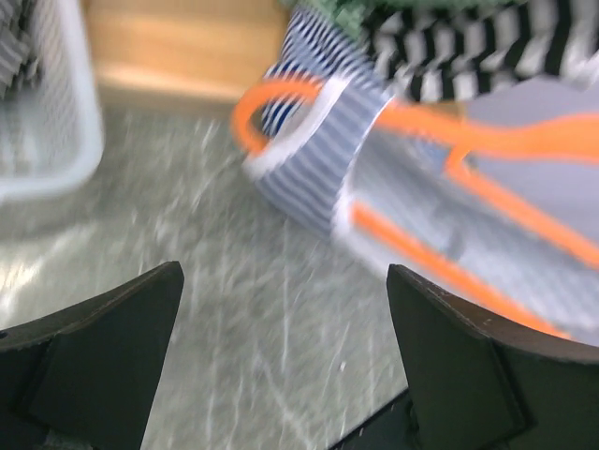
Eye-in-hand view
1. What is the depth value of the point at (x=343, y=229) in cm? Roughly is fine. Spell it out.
twenty-three centimetres
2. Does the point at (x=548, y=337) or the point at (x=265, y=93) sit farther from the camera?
the point at (x=265, y=93)
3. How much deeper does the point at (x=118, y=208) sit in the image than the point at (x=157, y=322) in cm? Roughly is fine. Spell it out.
twenty-two centimetres
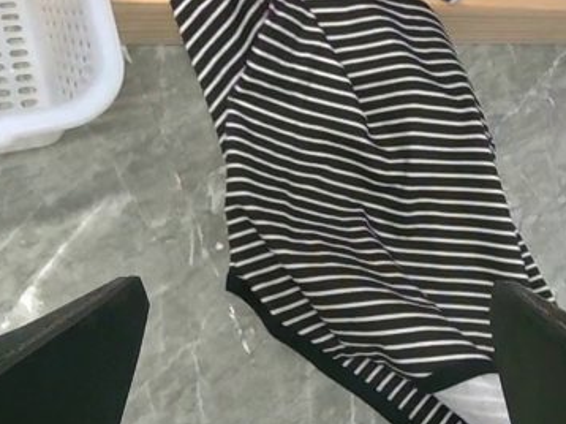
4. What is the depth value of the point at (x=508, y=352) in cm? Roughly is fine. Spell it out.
thirteen centimetres
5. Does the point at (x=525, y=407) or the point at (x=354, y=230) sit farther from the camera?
the point at (x=354, y=230)
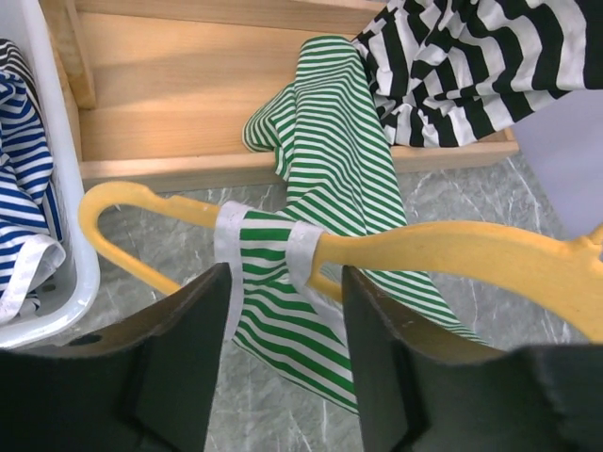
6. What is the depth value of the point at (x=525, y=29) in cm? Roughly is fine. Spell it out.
thirty-four centimetres
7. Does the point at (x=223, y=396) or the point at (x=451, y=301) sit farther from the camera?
the point at (x=451, y=301)
